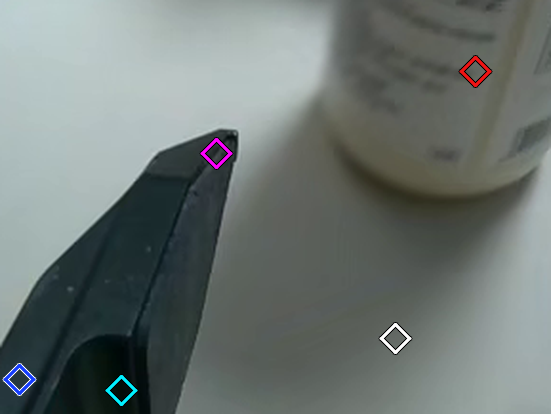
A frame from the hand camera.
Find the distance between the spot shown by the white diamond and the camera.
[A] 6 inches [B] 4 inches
A
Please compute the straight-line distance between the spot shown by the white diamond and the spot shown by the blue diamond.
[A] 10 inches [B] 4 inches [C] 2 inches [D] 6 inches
B
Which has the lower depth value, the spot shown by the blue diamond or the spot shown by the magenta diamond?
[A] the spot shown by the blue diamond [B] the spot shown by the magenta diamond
A
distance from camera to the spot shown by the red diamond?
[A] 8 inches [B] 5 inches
B
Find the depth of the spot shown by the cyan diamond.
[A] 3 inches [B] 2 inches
A
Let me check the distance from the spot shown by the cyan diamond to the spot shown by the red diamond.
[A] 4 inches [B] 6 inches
A
